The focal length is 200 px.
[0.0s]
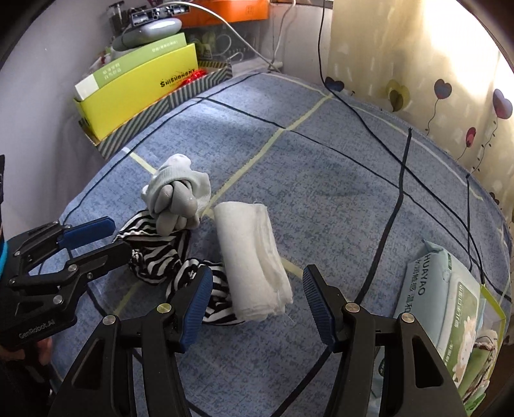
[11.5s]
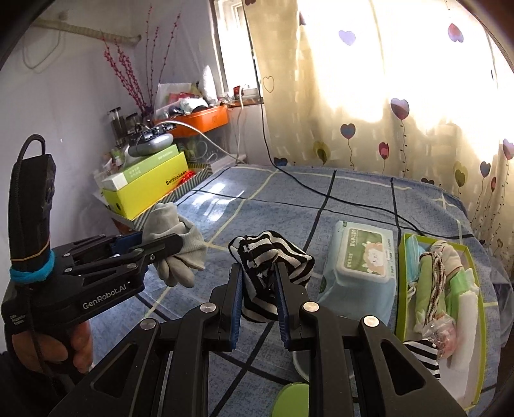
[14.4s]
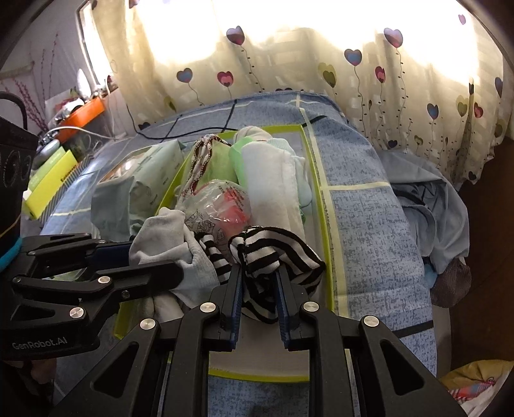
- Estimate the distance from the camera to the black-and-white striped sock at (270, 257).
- 11.3 centimetres.
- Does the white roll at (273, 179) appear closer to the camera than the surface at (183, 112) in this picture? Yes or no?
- Yes.
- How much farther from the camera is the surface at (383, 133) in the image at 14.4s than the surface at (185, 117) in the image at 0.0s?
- 22.8 centimetres.
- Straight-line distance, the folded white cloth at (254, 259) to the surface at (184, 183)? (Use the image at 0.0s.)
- 8.0 centimetres.
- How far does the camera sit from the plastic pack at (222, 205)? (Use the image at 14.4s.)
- 14.7 centimetres.
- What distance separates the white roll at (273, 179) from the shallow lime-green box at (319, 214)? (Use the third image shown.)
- 4.6 centimetres.
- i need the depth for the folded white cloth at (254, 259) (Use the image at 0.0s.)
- 13.9 centimetres.
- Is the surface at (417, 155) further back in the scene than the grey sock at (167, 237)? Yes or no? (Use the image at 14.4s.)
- Yes.
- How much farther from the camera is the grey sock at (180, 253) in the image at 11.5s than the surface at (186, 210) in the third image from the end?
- 3.4 centimetres.
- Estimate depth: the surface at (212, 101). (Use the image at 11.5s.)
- 64.2 centimetres.
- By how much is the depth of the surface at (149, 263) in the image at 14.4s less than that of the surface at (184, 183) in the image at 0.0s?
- 4.5 centimetres.
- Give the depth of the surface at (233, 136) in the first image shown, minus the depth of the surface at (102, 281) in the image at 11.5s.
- 15.8 centimetres.
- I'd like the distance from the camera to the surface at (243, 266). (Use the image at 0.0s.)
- 13.6 centimetres.
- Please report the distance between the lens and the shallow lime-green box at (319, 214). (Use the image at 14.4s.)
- 15.1 centimetres.
